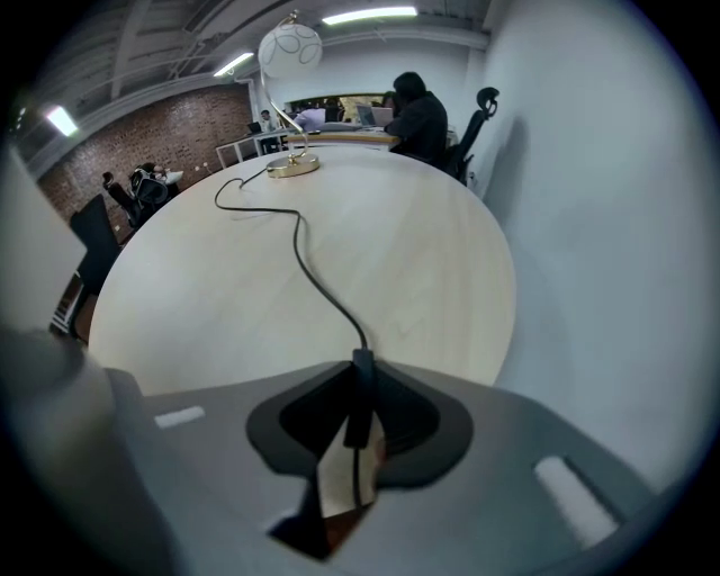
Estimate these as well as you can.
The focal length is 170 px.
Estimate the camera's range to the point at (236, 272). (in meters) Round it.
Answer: 0.18 m.
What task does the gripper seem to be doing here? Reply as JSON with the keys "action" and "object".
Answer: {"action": "gripping or operating", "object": "black switch or connector on a lamp's cord"}
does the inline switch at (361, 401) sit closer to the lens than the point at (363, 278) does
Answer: Yes.
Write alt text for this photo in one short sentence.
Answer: A gripper holds the black cord of a lamp with a round white shade on a pale wooden table in an office.
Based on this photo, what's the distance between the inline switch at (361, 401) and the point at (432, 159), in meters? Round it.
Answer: 1.33 m.
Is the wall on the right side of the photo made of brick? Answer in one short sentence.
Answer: No, the wall on the right is smooth and pale.
